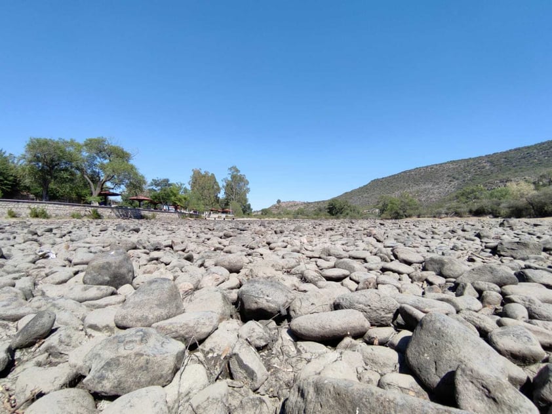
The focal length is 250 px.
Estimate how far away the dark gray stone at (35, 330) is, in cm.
190.6
